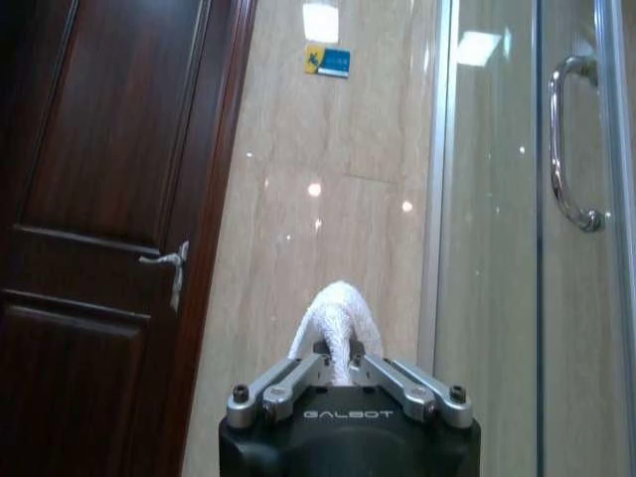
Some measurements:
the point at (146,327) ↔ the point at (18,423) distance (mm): 359
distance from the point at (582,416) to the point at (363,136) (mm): 638
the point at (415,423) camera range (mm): 126
